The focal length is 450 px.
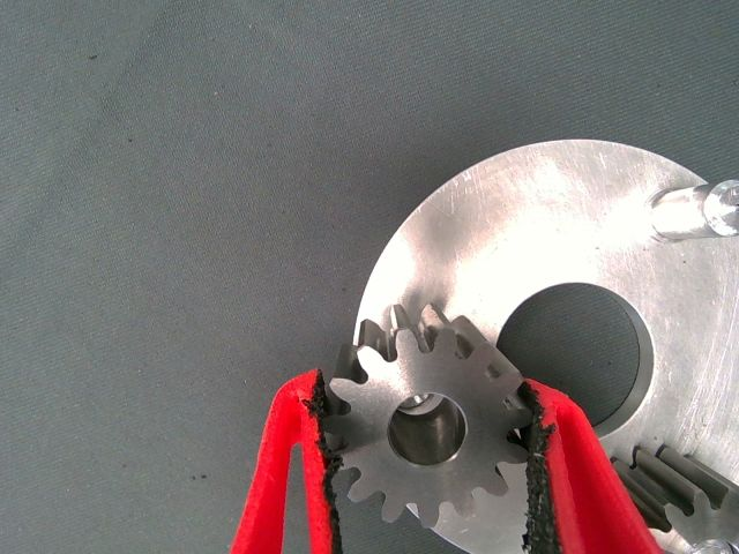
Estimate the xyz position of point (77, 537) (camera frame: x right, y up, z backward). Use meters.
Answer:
(-0.098, -0.084, -0.146)

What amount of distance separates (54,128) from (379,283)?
111 mm

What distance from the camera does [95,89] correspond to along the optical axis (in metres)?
0.136

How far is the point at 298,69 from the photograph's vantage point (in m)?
0.137

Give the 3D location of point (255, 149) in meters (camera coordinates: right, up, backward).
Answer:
(-0.038, 0.041, -0.138)

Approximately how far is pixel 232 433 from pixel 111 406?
40mm

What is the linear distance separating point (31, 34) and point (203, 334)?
0.105 m

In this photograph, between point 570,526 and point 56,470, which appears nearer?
point 570,526

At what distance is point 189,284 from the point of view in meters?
0.141

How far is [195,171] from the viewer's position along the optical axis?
0.138 metres

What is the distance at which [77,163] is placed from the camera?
0.138 m

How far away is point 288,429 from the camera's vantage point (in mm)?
82

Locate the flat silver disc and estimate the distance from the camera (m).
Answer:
(544, 231), 0.133 m

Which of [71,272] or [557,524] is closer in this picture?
[557,524]

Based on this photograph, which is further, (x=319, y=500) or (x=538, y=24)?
(x=538, y=24)

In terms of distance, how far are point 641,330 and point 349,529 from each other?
0.113m

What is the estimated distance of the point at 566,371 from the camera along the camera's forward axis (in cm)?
14.3

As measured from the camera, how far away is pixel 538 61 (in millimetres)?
139

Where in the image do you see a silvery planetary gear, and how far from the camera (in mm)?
(430,480), 88 mm
